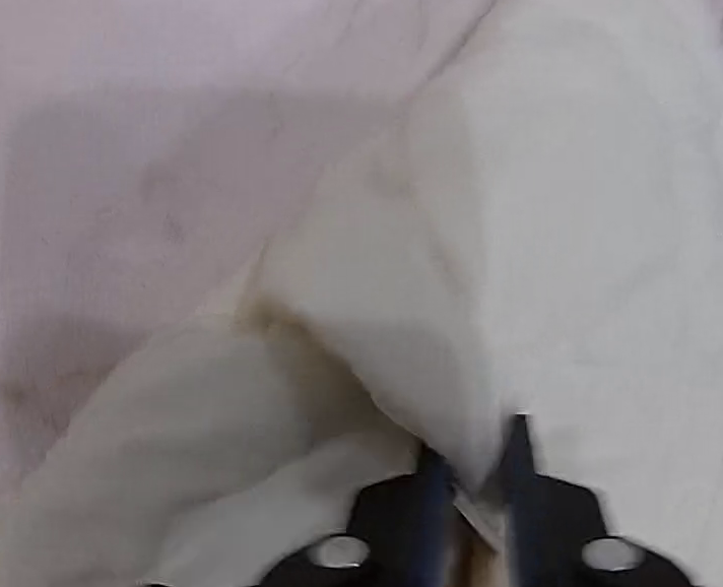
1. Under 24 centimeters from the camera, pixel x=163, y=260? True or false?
true
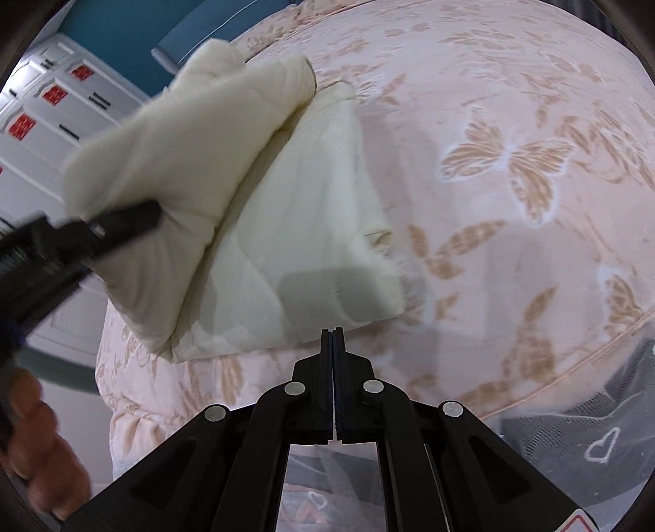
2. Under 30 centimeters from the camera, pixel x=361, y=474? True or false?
true
